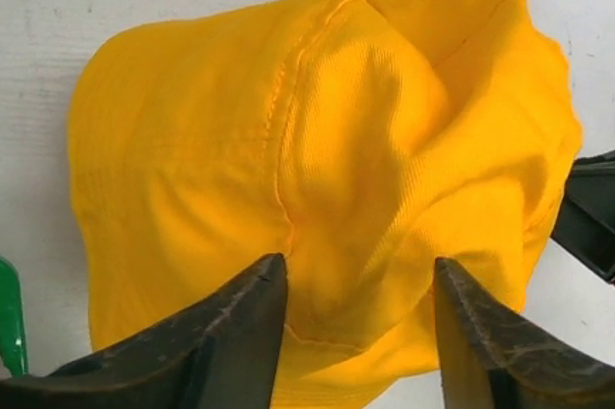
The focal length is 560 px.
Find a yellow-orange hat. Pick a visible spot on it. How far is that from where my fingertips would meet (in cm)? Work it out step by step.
Where the fingertips would meet: at (359, 270), depth ≈ 14.9 cm
Yellow-orange hat: at (371, 128), depth ≈ 16.9 cm
Ahead = object depth − fingertip depth = 16.9 − 14.9 = 2.0 cm
Right of the fingertips ≈ 0.3 cm
Down from the fingertips ≈ -4.1 cm
Distance = √(ahead² + right² + down²) = √(2.0² + 0.3² + (-4.1)²) = 4.6 cm
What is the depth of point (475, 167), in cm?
17.3
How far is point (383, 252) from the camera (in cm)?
16.1
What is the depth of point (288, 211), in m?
0.173
